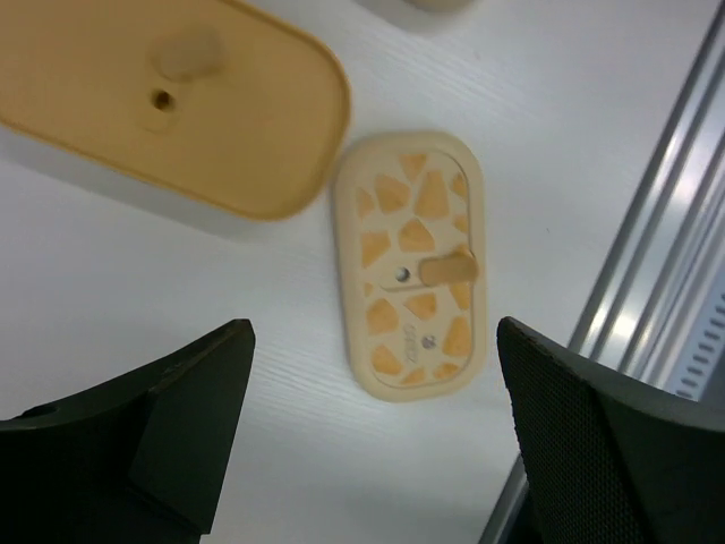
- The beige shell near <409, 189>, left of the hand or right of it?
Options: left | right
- right
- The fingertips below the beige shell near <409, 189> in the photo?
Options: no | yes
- yes
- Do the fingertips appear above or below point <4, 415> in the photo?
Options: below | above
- above
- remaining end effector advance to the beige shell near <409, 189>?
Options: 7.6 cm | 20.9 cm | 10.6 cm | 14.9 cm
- 14.9 cm
